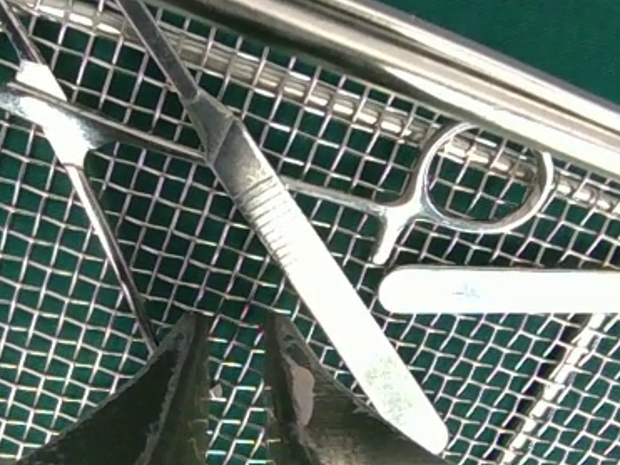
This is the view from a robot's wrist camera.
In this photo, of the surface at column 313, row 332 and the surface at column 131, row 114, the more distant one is the surface at column 313, row 332.
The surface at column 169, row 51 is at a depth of 132 mm.
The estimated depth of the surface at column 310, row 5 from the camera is 129 mm.
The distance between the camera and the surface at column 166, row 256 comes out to 151 mm.
